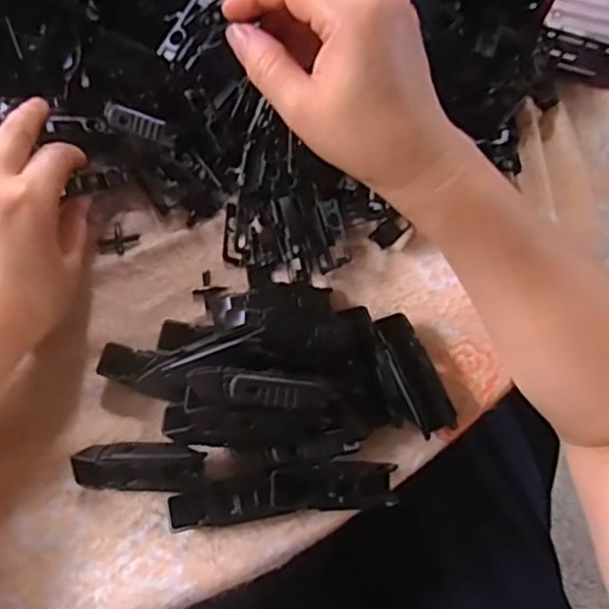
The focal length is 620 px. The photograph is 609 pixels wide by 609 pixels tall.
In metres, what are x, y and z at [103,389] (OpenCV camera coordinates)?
(-0.110, 0.046, 0.322)

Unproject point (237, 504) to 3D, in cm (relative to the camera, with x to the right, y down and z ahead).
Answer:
(-3.6, 10.3, 31.1)

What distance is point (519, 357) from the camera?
343 millimetres

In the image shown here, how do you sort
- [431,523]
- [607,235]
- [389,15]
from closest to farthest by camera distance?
[389,15] → [607,235] → [431,523]

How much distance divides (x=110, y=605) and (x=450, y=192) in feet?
0.829

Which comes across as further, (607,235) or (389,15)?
(607,235)

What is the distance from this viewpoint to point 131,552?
298 millimetres

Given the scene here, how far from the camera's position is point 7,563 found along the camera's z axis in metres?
0.286

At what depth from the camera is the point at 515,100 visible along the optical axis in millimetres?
394

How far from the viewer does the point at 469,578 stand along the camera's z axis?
43.5 cm

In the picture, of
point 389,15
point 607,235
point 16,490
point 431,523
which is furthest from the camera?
point 431,523

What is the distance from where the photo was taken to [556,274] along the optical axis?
12.60 inches

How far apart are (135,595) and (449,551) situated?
237 mm

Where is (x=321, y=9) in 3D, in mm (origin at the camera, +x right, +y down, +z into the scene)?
(6, -124, 263)

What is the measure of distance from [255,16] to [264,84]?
3.2 centimetres

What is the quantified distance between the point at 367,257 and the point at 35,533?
0.775 ft

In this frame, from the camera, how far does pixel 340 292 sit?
14.06 inches

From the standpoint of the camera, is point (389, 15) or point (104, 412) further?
point (104, 412)

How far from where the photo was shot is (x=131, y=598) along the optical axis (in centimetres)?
29.0

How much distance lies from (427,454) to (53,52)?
30.3 cm

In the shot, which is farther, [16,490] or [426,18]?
[426,18]

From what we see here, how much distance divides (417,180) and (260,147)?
0.109 m

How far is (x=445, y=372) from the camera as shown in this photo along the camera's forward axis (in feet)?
1.167
